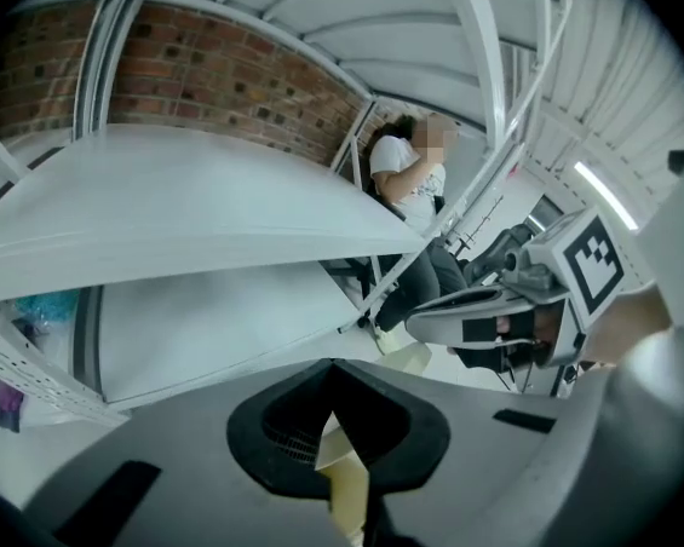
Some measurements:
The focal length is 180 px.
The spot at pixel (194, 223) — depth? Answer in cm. It's about 13.6 cm away.
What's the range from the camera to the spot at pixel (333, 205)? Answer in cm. 37.0 cm, roughly.
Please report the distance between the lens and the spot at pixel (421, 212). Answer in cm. Depth: 85.1 cm.
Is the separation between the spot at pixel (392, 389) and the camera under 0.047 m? No.
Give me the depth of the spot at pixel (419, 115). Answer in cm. 94.6 cm.
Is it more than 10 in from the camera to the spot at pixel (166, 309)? Yes.
